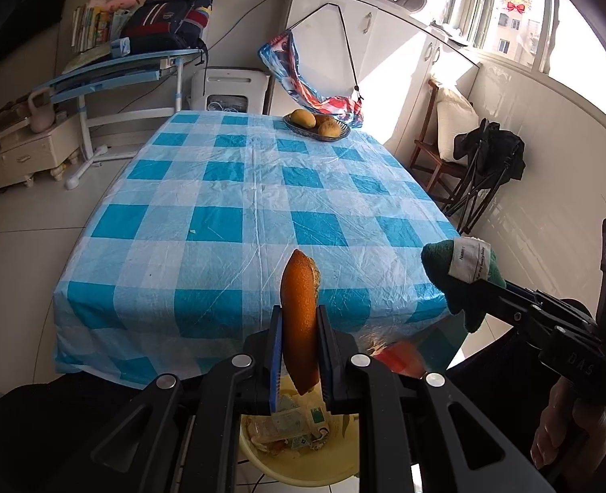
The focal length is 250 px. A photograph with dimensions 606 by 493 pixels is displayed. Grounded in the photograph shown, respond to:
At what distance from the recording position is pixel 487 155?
0.86 metres

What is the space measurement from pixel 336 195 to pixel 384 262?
0.12m

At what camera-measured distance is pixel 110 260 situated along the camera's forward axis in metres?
0.17

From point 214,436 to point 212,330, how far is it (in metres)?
0.15

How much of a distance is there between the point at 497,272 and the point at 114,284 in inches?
11.41

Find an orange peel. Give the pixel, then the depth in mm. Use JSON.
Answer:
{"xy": [300, 311], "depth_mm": 111}

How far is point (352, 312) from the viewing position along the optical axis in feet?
0.67

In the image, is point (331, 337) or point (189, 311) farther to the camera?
point (189, 311)

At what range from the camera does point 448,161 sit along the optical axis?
43.57 inches

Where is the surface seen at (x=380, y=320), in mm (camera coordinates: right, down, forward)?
(74, 70, 220)

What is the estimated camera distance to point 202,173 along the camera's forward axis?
0.30m

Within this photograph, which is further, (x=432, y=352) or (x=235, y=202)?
(x=432, y=352)

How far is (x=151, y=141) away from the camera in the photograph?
1.125 ft

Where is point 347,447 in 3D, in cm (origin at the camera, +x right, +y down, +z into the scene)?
(8.0, 34.4, 31.6)

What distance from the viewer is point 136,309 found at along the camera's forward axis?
0.16 meters

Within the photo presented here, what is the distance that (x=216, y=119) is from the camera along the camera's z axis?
457 millimetres

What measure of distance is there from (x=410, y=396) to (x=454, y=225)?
4.793 feet

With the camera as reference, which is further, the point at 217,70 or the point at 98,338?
the point at 217,70
